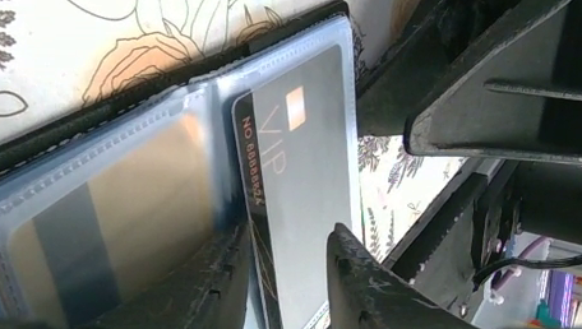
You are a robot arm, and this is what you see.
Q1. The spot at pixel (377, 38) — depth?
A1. Roughly 8.4 inches.

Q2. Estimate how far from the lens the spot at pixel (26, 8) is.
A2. Roughly 3.8 inches.

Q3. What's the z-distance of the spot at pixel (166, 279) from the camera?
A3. Roughly 3.9 inches.

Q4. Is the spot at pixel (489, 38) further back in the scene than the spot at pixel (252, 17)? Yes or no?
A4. Yes.

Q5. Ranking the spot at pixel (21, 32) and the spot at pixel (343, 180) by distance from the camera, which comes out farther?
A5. The spot at pixel (343, 180).

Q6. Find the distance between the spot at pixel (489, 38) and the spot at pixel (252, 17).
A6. Roughly 3.1 inches.

